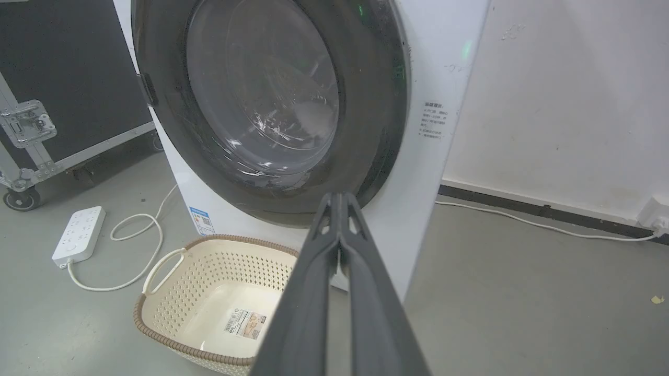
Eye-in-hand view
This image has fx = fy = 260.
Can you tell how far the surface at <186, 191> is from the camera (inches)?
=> 26.0 in
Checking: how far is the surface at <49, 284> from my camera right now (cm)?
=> 65.3 cm
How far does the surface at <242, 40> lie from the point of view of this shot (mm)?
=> 408 mm
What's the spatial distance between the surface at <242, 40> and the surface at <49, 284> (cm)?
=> 84.1 cm
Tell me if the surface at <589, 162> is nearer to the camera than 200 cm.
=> Yep
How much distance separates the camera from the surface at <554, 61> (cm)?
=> 63.3 cm
